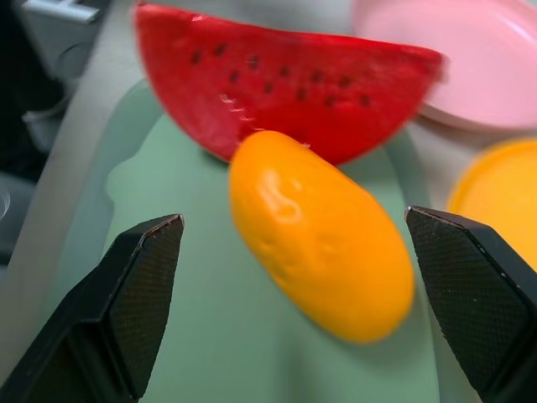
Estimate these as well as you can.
Which way should a wrist camera swing, left or right, to re-center its view from the mango at (325, 239) to the watermelon at (230, 80)?
left
Is it wrong to say that the watermelon at (230, 80) sits left of the mango at (325, 239) from the camera's point of view?
no
